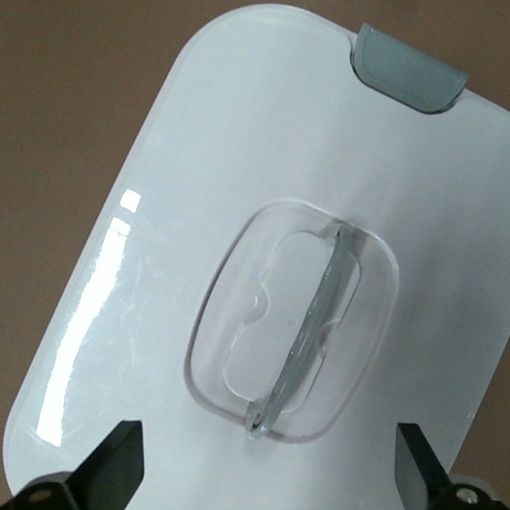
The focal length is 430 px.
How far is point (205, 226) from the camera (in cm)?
22.6
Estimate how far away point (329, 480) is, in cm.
23.5
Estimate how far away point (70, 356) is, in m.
0.22
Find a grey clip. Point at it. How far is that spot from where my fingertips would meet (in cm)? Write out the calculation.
Where the fingertips would meet: at (270, 432), depth ≈ 16.4 cm
Grey clip: at (388, 65), depth ≈ 23.0 cm
Ahead = object depth - fingertip depth = 23.0 - 16.4 = 6.6 cm
Right of the fingertips ≈ 5.9 cm
Down from the fingertips ≈ -17.3 cm
Total distance = √(ahead² + right² + down²) = √(6.6² + 5.9² + (-17.3)²) = 19.4 cm
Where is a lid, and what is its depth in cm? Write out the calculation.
Position in the image: (312, 242)
Opposite edges: (96, 221), (480, 398)
Apparent size = √((480 - 96)² + (398 - 221)²) = 423 px
Physical size ≈ 22.9 cm
Depth = focal length × physical size / apparent size = 430 × 22.9 / 423 = 23.3 cm
